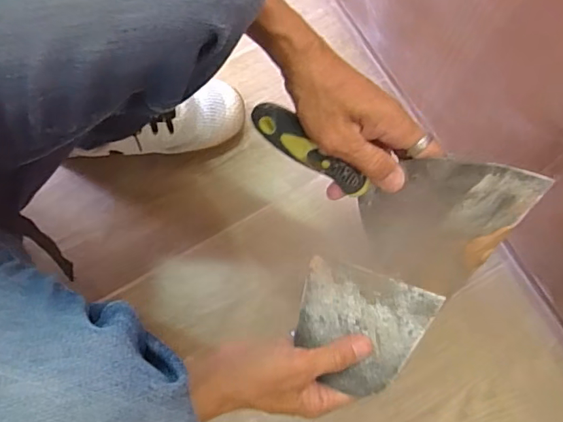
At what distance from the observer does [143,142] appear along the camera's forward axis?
0.562 meters

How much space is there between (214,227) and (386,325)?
273mm

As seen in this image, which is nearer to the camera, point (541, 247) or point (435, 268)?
point (435, 268)

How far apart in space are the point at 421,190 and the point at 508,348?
1.077ft

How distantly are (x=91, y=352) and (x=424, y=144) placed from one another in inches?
10.47

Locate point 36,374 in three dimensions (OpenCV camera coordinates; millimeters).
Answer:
(-80, 53, 158)

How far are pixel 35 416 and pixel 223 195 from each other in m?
0.472

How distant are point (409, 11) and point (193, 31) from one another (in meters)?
0.371

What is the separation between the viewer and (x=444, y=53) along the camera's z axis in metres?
0.487

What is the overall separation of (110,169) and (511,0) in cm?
46.8

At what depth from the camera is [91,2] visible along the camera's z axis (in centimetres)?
19.9

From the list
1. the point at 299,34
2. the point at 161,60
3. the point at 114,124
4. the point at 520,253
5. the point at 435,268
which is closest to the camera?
the point at 161,60

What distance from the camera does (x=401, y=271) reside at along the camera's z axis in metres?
0.399

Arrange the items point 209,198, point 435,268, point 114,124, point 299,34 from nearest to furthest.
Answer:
point 299,34
point 435,268
point 114,124
point 209,198

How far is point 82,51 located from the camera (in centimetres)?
21.6

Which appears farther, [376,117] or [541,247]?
[541,247]

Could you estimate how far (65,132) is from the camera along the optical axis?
290mm

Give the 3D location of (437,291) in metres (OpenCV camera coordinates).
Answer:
(0.120, 0.062, 0.388)

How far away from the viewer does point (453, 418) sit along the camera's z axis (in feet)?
1.854

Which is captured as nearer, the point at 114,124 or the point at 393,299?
the point at 393,299

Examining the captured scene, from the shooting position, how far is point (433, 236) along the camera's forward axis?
0.379 metres

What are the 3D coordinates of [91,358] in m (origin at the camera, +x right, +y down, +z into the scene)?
(-0.066, 0.051, 0.169)

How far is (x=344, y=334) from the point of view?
0.398 meters
